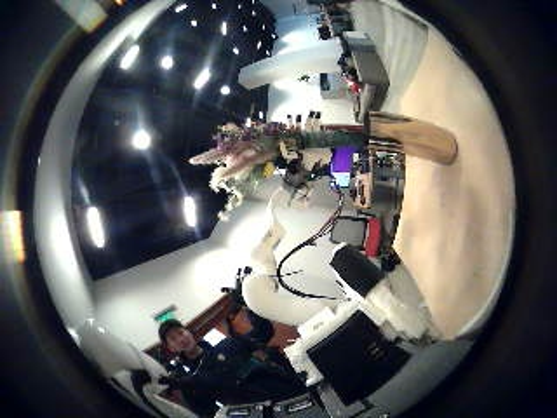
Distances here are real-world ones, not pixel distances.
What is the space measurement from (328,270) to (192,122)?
3818 mm

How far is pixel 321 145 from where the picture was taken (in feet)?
1.00

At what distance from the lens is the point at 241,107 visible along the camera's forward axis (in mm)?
3348

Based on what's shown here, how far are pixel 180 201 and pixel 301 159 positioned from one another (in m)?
3.01

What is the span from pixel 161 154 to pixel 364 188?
10.712ft

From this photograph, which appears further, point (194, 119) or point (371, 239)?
point (194, 119)

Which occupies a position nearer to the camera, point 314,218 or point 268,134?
point 268,134

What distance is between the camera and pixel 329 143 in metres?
0.30

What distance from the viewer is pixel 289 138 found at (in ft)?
0.97

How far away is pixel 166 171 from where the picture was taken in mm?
2065

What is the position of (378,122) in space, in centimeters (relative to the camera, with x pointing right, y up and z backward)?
(23.9, 19.2, -21.9)

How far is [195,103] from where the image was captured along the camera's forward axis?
7.062 feet

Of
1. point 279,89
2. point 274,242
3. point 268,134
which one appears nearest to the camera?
point 268,134

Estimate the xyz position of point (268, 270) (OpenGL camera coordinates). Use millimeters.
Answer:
(-19, -208, -395)

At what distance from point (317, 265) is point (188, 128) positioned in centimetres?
359.7

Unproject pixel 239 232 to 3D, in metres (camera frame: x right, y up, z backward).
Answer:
(-0.756, -0.570, -2.726)

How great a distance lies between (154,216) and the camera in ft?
6.48

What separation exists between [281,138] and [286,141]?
0.050ft

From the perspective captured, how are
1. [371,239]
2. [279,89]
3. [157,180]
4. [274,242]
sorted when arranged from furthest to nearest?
[279,89] > [157,180] > [371,239] > [274,242]

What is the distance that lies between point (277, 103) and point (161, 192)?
451.7 centimetres

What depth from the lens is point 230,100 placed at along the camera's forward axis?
2.94m

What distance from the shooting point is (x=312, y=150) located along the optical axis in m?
0.32
